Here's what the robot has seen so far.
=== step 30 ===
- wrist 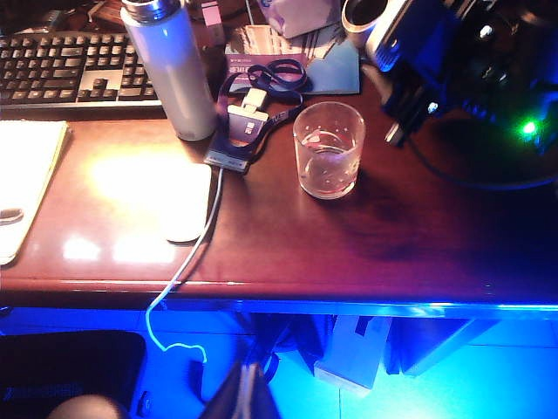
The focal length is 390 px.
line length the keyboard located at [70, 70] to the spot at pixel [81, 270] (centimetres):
32.3
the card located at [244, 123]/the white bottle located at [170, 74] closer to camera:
white bottle
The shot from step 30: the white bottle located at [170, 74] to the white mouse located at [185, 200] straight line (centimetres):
15.0
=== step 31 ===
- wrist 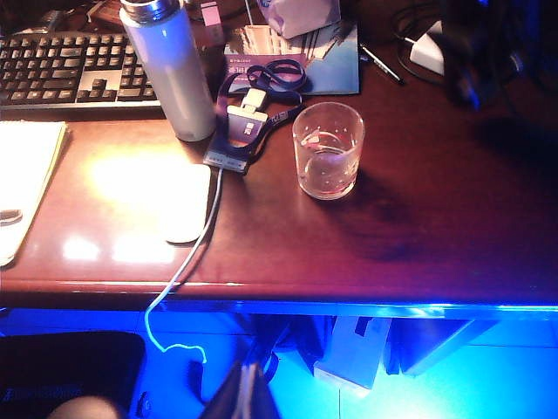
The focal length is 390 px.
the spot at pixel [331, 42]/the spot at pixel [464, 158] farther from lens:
spot at pixel [331, 42]
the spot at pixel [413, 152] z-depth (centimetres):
52.3
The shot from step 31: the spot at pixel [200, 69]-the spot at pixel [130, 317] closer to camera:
spot at pixel [200, 69]
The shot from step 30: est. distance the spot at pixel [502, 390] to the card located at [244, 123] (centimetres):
119.0
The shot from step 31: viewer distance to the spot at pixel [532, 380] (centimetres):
122.8
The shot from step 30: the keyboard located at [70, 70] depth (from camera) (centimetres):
60.0
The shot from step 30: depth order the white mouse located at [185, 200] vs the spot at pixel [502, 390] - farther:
spot at pixel [502, 390]
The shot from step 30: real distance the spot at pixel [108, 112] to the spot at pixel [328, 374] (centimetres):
92.0
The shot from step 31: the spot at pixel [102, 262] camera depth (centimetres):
47.0
